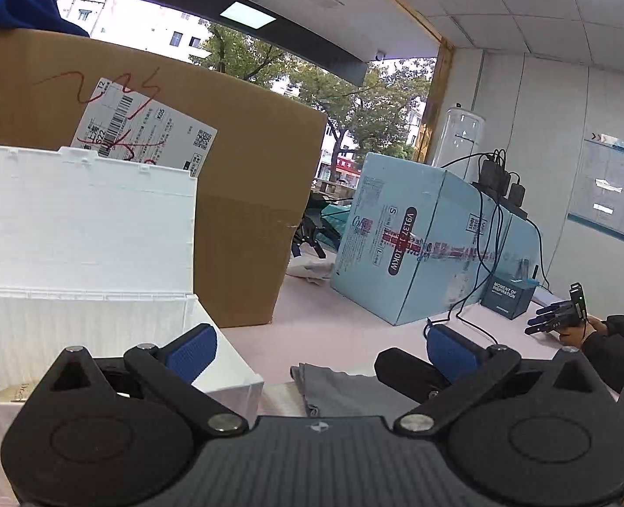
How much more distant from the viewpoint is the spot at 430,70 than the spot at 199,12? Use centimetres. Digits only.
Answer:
60
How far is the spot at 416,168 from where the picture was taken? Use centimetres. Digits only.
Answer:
52
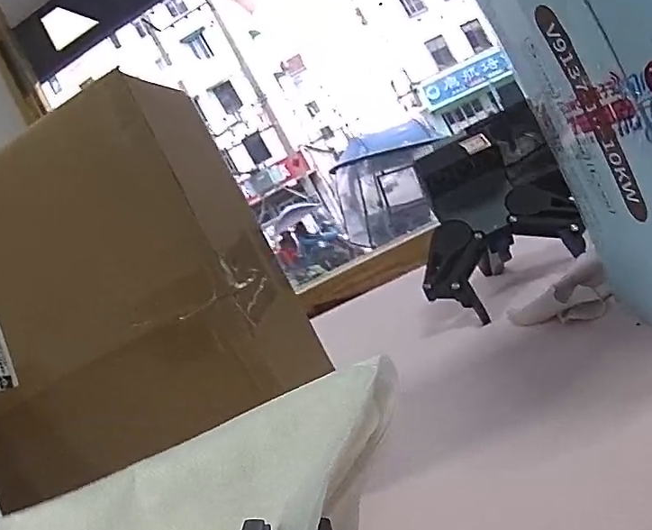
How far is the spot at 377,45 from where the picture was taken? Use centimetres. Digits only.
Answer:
385
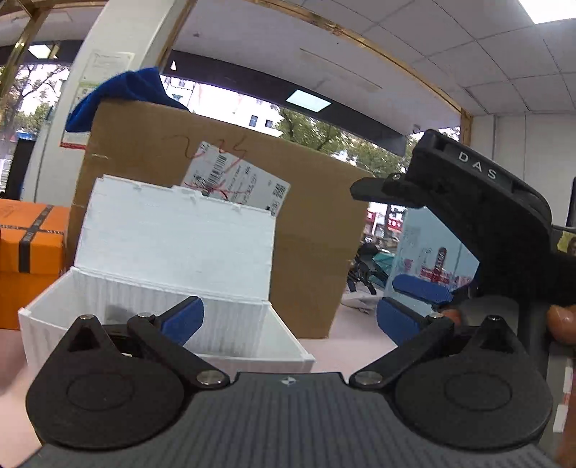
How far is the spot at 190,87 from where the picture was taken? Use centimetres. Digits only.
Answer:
322
